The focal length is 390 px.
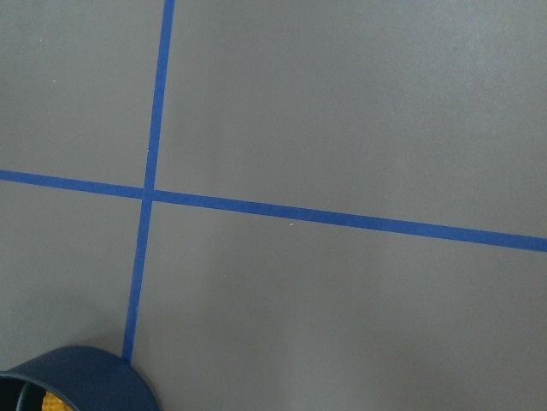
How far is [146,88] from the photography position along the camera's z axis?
35.5 centimetres

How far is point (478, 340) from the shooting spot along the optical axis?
30.0 cm

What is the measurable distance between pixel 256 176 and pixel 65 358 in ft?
0.714

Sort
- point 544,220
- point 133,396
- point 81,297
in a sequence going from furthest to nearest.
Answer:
point 81,297 → point 133,396 → point 544,220

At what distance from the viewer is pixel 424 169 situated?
1.017 ft

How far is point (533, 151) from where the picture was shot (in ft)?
0.970

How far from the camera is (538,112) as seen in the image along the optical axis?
29.5cm

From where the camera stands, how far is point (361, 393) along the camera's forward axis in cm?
31.5

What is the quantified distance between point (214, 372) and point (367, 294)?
0.481 ft

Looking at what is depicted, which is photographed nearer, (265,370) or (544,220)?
(544,220)

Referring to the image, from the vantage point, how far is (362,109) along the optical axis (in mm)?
319

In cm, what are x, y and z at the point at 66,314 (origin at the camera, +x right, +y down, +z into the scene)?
(-19.3, 10.3, 36.6)

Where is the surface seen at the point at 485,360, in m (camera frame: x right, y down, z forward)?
(0.161, 0.118, 0.299)

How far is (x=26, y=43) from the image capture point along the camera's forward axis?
0.380 meters

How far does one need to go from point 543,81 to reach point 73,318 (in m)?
0.442

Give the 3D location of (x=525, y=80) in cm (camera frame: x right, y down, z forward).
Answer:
(19.1, -9.4, 29.8)

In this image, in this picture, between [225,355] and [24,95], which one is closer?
[225,355]

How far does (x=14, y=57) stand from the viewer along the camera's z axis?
0.383 meters

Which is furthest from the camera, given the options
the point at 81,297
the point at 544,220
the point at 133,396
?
the point at 81,297

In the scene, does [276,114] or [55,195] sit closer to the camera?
[276,114]

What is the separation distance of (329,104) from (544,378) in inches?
10.40

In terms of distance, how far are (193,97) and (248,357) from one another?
0.229 m

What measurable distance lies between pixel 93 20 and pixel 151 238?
0.693ft
